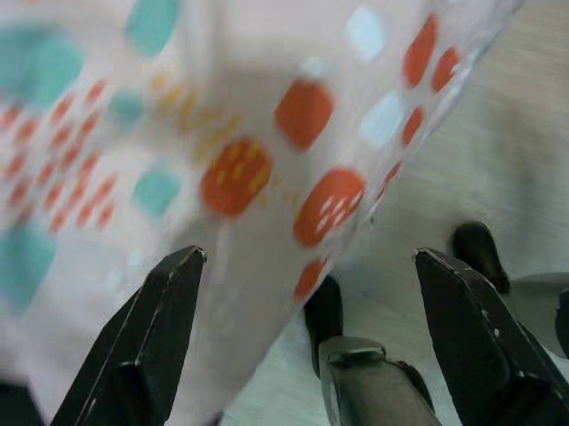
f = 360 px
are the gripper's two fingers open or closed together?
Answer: they're open, with a wide gap between them.
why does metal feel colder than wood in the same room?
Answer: metal conducts heat away from your hand faster than wood does, so it feels colder.
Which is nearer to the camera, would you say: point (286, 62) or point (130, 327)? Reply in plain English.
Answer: Point (130, 327) is closer.
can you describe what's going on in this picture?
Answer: a gripper with two black fingers is pointed at a pale fabric covered in orange, teal and yellow shapes. the fabric hangs over a light-coloured floor, where some grey and black rounded parts can be seen near the bottom and right. parts of the picture are blurry.
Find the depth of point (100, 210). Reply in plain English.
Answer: The depth is 0.131 metres.
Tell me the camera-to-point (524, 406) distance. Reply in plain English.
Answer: It's roughly 0.068 metres from the lens.
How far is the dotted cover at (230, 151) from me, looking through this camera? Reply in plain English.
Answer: Close to 0.139 metres.
